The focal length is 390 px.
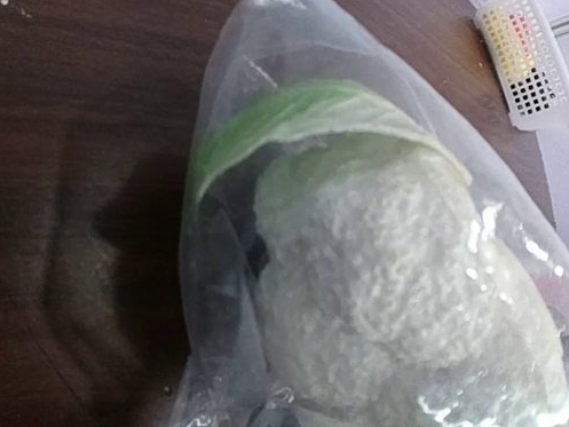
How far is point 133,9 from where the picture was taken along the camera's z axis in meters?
0.12

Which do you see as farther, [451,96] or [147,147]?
[451,96]

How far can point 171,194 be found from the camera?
4.83 inches

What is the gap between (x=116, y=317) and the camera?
10.3cm

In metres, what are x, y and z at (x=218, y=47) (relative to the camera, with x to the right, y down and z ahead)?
(-0.027, -0.070, 0.150)

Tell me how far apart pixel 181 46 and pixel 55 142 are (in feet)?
0.21

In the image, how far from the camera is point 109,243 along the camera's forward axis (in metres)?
0.11

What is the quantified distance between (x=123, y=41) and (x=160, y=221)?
0.07 m

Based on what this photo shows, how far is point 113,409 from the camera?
95 mm

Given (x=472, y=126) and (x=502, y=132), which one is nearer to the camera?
(x=472, y=126)

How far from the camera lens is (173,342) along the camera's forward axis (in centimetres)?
11.3

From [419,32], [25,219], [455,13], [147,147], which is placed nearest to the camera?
[25,219]

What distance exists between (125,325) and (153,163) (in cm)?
5.3

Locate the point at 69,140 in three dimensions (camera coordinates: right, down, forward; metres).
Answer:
(-0.065, -0.023, 0.102)

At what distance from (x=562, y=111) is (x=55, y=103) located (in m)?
0.55

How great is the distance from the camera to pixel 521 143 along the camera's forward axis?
1.687ft

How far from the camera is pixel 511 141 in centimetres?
46.1

